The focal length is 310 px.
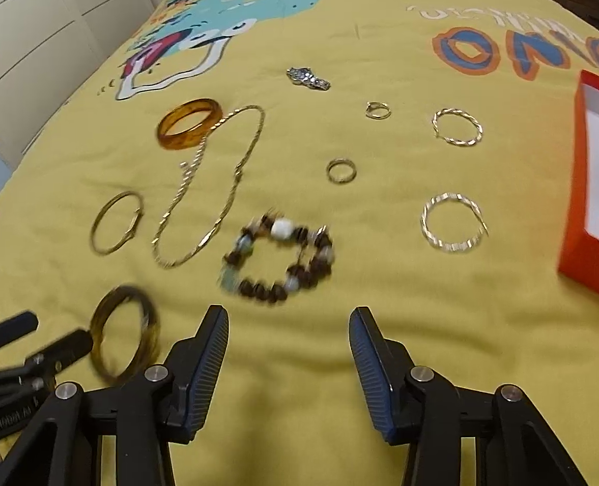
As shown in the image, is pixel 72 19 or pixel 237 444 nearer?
pixel 237 444

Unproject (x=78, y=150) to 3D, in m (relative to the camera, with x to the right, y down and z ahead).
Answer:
(-0.336, -0.140, 0.377)

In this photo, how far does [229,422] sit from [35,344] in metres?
0.225

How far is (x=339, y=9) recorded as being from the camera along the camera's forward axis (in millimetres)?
398

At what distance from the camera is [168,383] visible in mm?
69

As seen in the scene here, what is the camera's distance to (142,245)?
0.227 metres

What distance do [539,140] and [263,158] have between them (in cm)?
22.3

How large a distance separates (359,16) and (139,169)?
0.368m

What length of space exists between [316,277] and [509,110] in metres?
0.213

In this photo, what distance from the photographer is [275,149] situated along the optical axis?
9.44 inches

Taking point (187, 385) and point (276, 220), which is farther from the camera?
point (276, 220)

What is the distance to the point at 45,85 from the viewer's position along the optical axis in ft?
2.767

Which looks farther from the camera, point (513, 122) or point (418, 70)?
point (418, 70)

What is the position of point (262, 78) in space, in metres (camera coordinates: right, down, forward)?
(-0.040, -0.183, 0.313)

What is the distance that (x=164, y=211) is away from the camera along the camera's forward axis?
0.240 metres

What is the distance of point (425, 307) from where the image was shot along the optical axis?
148mm

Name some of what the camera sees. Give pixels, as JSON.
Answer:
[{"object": "chain necklace", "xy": [210, 186]}, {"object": "beaded bracelet", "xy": [279, 260]}, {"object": "amber bangle", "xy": [190, 124]}]

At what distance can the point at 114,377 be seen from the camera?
0.573 feet
